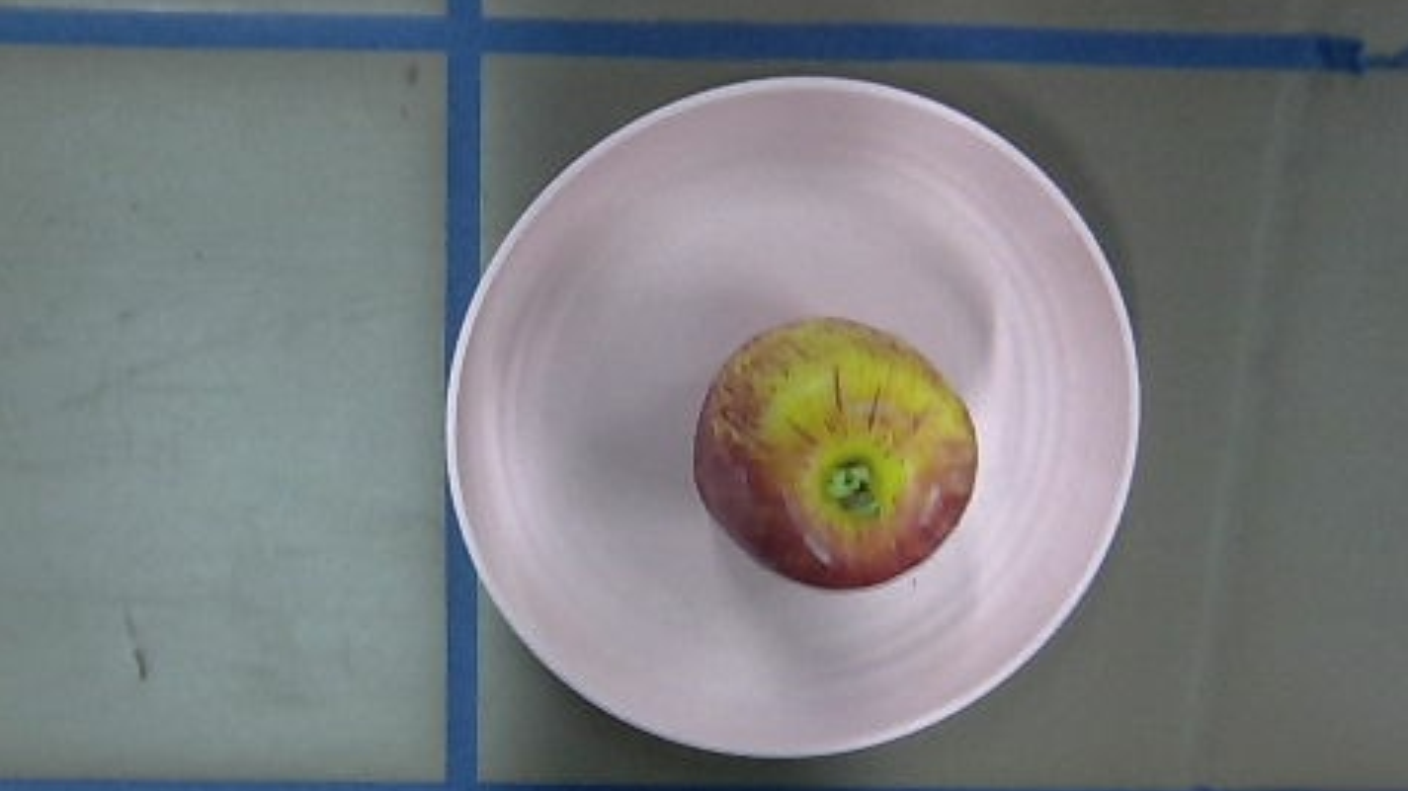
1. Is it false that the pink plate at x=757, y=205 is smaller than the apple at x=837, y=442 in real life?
Yes
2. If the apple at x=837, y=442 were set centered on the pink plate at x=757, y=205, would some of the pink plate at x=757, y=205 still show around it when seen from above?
Yes
